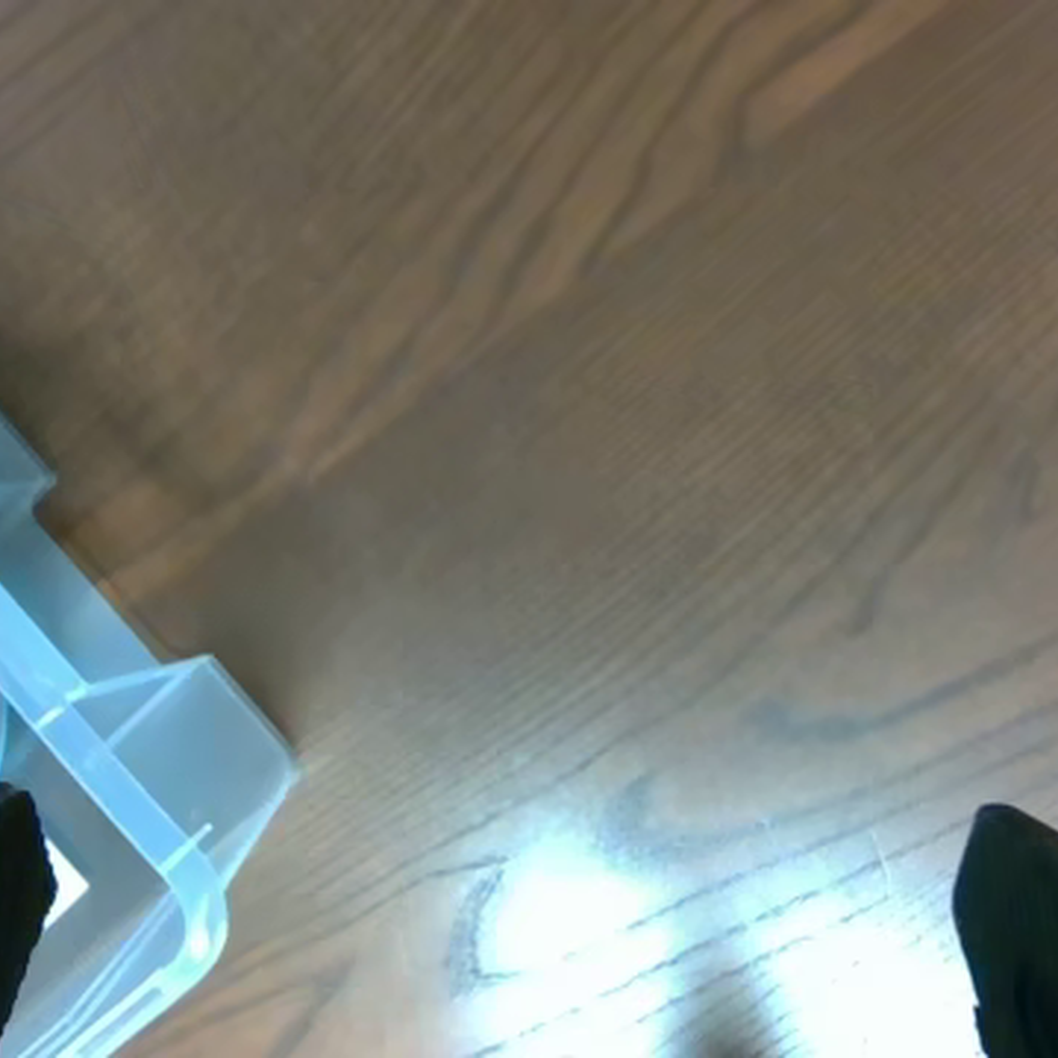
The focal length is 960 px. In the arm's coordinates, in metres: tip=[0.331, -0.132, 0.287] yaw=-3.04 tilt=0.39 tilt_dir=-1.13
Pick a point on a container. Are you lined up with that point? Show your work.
Container: pixel (139, 747)
Where the gripper would land: (591, 570)
Gap right in the picture: about -0.145 m
Gap up in the picture: about -0.052 m
Picture right, in the arm's axes = (cos(yaw), sin(yaw)) = (cos(-3.04), sin(-3.04)) = (-0.995, -0.101)
Picture up, in the arm's axes = (-sin(yaw), cos(yaw)) = (0.101, -0.995)
Move = gap right * picture right + gap up * picture up = -0.145 * (-0.995, -0.101) + (-0.052) * (0.101, -0.995) = (0.139, 0.066) m
Target = tip + move = (0.331, -0.132) + (0.139, 0.066) = (0.470, -0.066) m
Length of the move = sqrt(0.139^2 + 0.066^2) = 0.154 m
Lined up (within 0.02 m)? 0.154 >= 0.02, so no
